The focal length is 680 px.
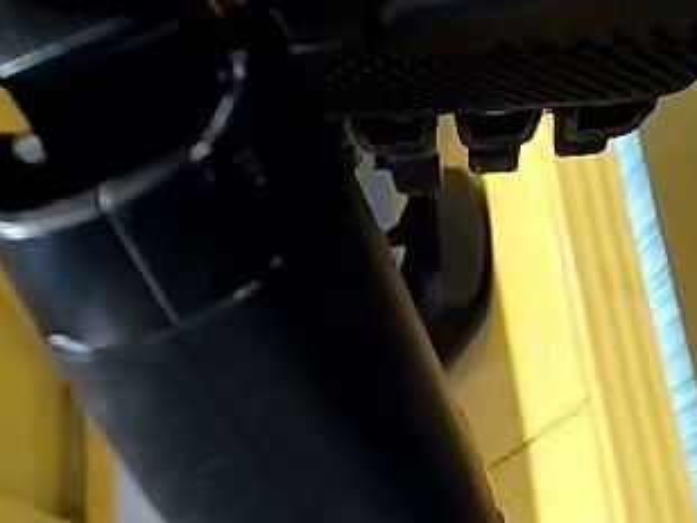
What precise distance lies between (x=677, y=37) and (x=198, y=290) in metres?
0.04

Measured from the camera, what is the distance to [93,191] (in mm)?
54

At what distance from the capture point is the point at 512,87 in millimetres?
71

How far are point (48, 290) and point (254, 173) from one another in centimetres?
1.8

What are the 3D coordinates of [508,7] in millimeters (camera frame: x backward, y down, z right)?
(-53, -19, 12)

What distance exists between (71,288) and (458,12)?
3.6 cm

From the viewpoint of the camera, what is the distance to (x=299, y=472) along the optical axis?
0.202 feet

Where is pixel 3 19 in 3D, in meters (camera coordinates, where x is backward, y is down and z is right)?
(-0.053, -0.016, -0.023)

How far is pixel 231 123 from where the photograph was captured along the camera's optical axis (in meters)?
0.05

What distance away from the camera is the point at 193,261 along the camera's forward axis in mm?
54

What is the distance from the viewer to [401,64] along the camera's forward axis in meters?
0.06

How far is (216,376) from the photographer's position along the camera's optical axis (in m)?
0.06

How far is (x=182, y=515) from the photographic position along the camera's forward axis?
0.214 ft

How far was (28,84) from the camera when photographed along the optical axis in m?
0.05

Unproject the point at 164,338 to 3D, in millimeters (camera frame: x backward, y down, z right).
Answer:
(-56, 6, -14)
